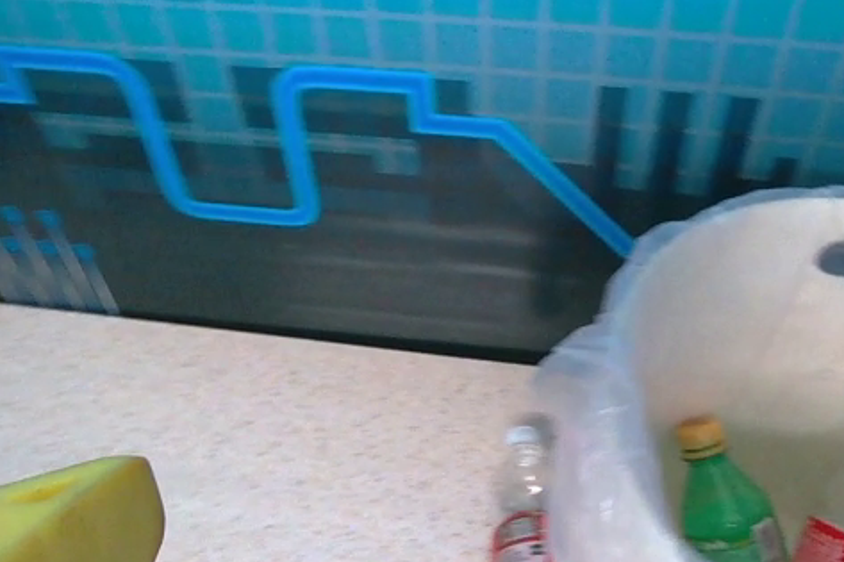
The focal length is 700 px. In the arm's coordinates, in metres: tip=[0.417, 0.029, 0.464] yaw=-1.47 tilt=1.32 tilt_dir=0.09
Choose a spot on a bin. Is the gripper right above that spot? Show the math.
Bin: at (761, 314)
Going straight down, the gripper lands: below the image
Error right in the image: about 0.161 m
Error up in the image: about 0.242 m
Image right, in the arm's axes = (cos(yaw), sin(yaw)) = (cos(-1.47), sin(-1.47)) = (0.101, -0.995)
Image up, in the arm's axes = (-sin(yaw), cos(yaw)) = (0.995, 0.101)
Move = error right * image right + error up * image up = 0.161 * (0.101, -0.995) + 0.242 * (0.995, 0.101) = (0.257, -0.136) m
Goal = tip + move = (0.417, 0.029) + (0.257, -0.136) = (0.674, -0.107) m
Length of the move = sqrt(0.257^2 + (-0.136)^2) = 0.291 m
Lined up (within 0.02 m)? 0.291 >= 0.02, so no
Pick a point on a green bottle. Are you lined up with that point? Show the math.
Green bottle: at (728, 525)
Going straight down, the gripper lands: below the image
Error right in the image: about 0.149 m
Error up in the image: about 0.167 m
Image right, in the arm's axes = (cos(yaw), sin(yaw)) = (cos(-1.47), sin(-1.47)) = (0.101, -0.995)
Image up, in the arm's axes = (-sin(yaw), cos(yaw)) = (0.995, 0.101)
Move = error right * image right + error up * image up = 0.149 * (0.101, -0.995) + 0.167 * (0.995, 0.101) = (0.181, -0.131) m
Goal = tip + move = (0.417, 0.029) + (0.181, -0.131) = (0.598, -0.102) m
Length of the move = sqrt(0.181^2 + (-0.131)^2) = 0.223 m
Lined up (within 0.02 m)? 0.223 >= 0.02, so no
